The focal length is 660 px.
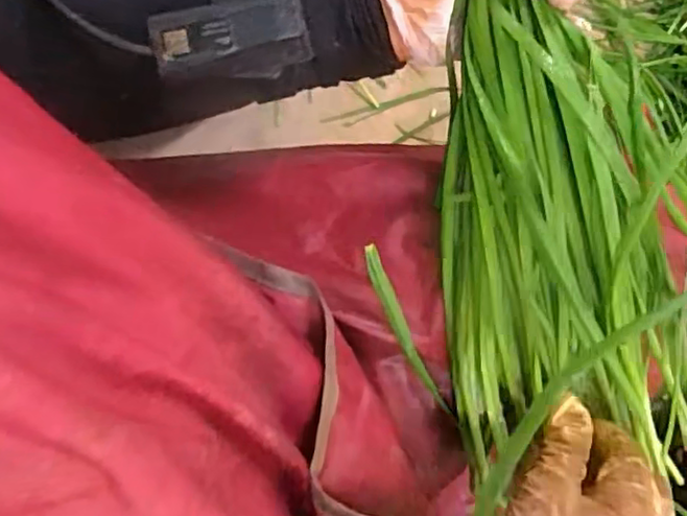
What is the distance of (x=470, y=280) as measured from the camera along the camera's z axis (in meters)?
0.37

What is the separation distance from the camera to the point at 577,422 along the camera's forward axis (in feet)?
1.16

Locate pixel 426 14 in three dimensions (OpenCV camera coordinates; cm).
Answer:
(4.4, -12.9, 33.4)

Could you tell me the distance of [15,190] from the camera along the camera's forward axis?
0.714 feet

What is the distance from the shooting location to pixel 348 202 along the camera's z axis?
0.41m

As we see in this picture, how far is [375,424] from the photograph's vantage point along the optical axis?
1.180ft

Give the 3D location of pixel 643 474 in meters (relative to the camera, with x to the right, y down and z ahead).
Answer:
(0.148, 0.105, 0.324)

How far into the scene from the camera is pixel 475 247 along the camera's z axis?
0.36 meters

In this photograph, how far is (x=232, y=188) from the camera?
0.42 meters

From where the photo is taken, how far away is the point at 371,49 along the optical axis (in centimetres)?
35.2

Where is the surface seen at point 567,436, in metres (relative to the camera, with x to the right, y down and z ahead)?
(0.119, 0.091, 0.351)

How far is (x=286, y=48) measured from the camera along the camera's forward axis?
12.18 inches
